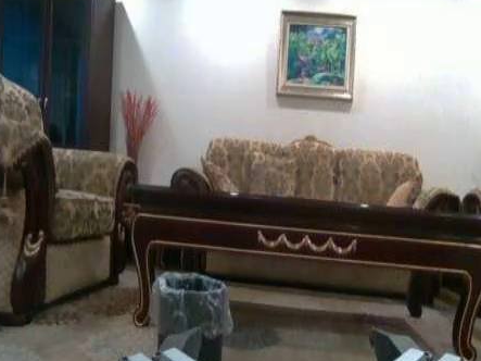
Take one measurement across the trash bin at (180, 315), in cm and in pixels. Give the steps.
True size ~ 25.1 cm
Edges: (153, 308), (231, 329)
Apparent size = sqrt((231 - 153)**2 + (329 - 308)**2) = 81 px
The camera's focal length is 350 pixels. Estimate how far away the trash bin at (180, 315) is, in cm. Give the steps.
Depth = focal length * true size / apparent size = 350 * 25.1 / 81 = 108.5 cm
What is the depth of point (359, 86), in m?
3.55
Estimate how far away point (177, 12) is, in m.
3.69
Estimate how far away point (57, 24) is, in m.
3.39
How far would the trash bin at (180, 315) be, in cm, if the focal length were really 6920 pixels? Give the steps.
Depth = focal length * true size / apparent size = 6920 * 25.1 / 81 = 2144.3 cm
